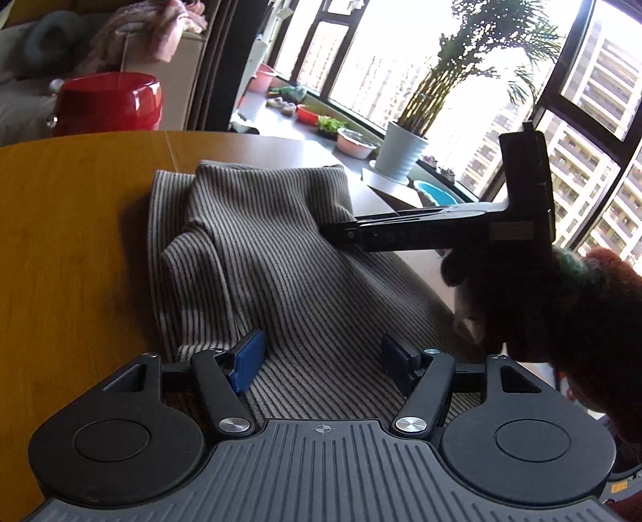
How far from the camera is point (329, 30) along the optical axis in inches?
101.77

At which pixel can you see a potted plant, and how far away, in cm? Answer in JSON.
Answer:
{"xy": [403, 155], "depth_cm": 185.0}

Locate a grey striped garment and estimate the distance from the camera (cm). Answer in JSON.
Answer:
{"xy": [256, 249], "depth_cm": 19.1}

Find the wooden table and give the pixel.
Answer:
(59, 241)

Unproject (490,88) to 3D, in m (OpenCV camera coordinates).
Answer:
(1.176, -1.227, 1.570)

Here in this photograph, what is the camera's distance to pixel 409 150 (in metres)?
1.822

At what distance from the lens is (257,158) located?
0.383 meters

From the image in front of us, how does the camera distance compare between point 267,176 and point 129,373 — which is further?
point 267,176

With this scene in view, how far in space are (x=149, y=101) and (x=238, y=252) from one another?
1.722 feet

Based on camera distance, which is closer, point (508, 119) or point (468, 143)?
point (508, 119)

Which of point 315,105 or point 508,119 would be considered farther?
point 315,105

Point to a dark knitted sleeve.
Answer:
(582, 305)

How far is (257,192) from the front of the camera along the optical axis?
0.768 feet

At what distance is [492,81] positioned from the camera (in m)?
1.531

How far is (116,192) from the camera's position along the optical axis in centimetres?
23.2

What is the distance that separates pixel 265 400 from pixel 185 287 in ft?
0.252

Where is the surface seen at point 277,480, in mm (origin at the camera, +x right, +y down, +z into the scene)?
(-8, 38, 43)

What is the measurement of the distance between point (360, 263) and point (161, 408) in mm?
183

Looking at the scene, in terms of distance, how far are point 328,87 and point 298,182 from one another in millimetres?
3097

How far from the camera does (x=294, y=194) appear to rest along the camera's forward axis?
250mm

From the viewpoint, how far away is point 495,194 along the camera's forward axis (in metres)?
1.791
